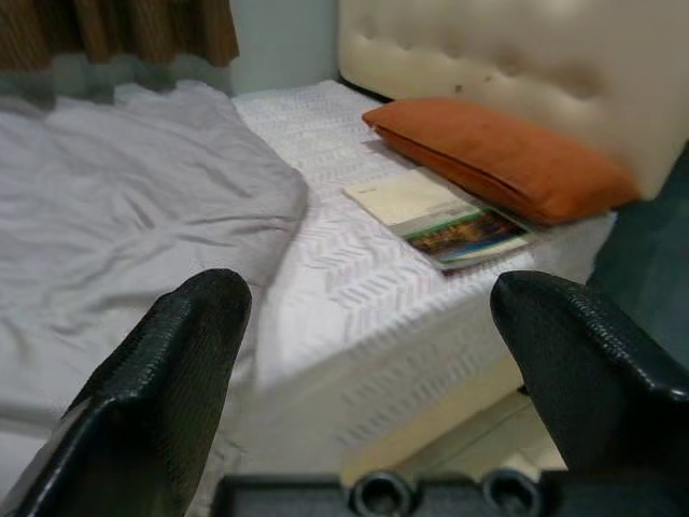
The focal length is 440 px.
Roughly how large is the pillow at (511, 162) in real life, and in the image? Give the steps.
Actual size ≈ 45.9 cm
Endpoints: (382, 105), (610, 207)
Size in the image = sqrt((610 - 382)^2 + (207 - 105)^2) = 250 px
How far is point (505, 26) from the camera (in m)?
0.84
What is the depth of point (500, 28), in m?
0.85
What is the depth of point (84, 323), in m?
0.40
